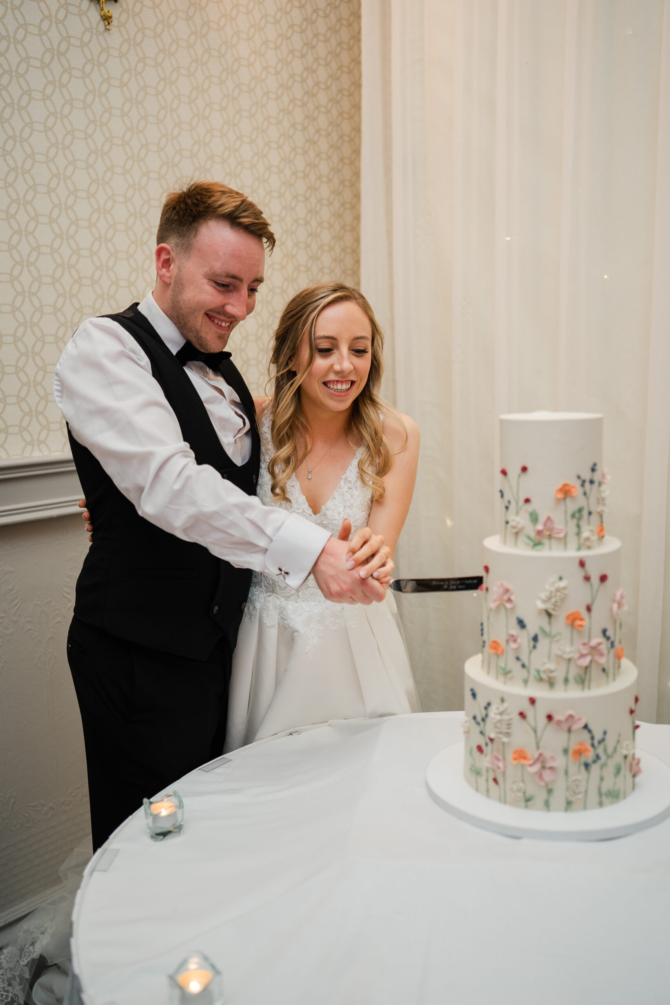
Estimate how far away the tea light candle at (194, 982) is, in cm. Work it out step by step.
Edge pixels: (176, 979), (212, 979)
Real span ≈ 4.1 cm
Apparent span = 212 − 176 = 36 px
Focal length ≈ 780 px
Distance from the camera = focal length × real span / apparent span = 780 × 4.1 / 36 = 88.8 cm
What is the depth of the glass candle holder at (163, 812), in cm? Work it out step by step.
Edge pixels: (170, 792), (181, 834)
Real span ≈ 7.0 cm
Apparent span = √((181 − 170)² + (834 − 792)²) = 43 px
Distance from the camera = focal length × real span / apparent span = 780 × 7.0 / 43 = 127.0 cm
